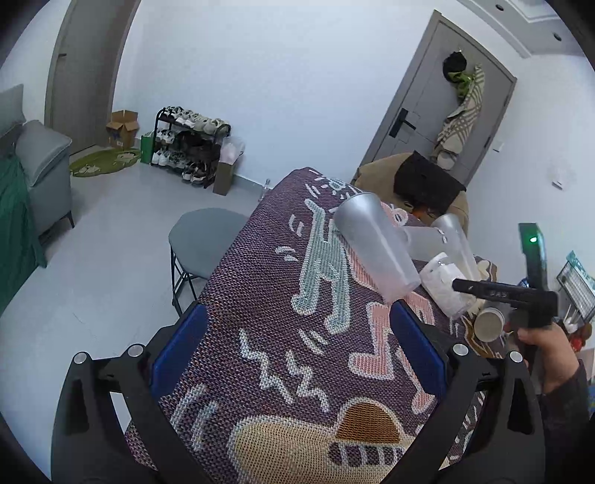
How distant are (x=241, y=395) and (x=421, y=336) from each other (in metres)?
0.13

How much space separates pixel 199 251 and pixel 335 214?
1.655 ft

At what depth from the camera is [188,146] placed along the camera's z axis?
1.54 m

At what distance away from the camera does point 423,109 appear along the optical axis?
4.219 ft

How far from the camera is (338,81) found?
1314 millimetres

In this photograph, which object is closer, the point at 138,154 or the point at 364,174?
the point at 364,174

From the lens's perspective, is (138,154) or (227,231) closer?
(227,231)

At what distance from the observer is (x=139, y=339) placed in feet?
2.39

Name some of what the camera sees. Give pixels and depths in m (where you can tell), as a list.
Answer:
- clear cup (443, 287)
- shoe rack (190, 149): 1.552 m
- frosted cups (376, 246): 0.297 m

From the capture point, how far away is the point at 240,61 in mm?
1292

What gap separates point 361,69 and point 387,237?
5.037ft

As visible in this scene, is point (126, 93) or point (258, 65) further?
point (126, 93)

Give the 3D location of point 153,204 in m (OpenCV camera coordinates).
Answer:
(-1.004, -0.235, 1.352)

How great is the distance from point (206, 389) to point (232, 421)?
2.9 cm

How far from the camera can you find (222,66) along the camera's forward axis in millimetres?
1322

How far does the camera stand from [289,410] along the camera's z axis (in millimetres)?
142

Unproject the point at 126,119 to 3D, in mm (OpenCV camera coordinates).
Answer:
(-1718, -1201, 1581)

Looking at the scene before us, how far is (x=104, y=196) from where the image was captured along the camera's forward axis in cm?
120.2
